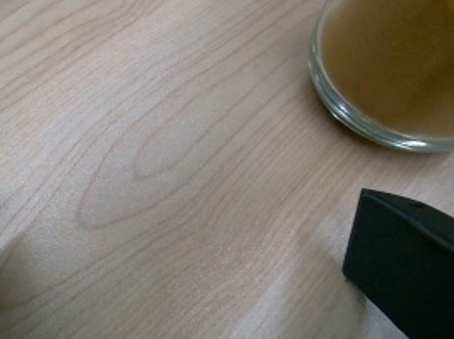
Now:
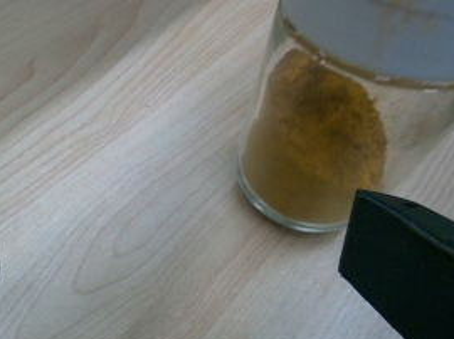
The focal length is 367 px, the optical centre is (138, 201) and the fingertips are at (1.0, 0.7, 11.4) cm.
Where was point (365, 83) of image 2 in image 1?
out of view
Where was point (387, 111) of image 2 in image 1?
out of view
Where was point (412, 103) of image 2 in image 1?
out of view
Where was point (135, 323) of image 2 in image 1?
[166, 271]
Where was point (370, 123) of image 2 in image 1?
out of view
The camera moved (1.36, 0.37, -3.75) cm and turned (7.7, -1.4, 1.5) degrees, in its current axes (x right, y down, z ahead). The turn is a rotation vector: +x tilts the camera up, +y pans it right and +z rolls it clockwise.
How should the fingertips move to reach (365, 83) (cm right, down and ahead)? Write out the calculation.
In image 1: out of view, so can't triangulate
Depth by eye ≈ 12.8 cm
Right of the camera = (x - centre x) · depth / focal length = (365 - 138) · 12.8 / 367 = 7.9 cm
Down from the camera = (y - centre y) · depth / focal length = (83 - 201) · 12.8 / 367 = -4.1 cm
From the fingertips = (right, down, depth) - fingertips = (7.9, -4.1, 12.8) - (1.0, 0.7, 11.4) = (6.9, -4.8, 1.4) cm
Would the fingertips close on that exact spot? no
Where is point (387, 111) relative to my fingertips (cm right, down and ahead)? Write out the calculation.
In image 1: out of view, so can't triangulate
Depth by eye ≈ 13.2 cm
Right of the camera ≈ 9.1 cm
Down from the camera ≈ -3.3 cm
From the fingertips = (right, down, depth) - fingertips = (9.1, -3.3, 13.2) - (1.0, 0.7, 11.4) = (8.1, -4.0, 1.8) cm
Would the fingertips close on that exact spot? no
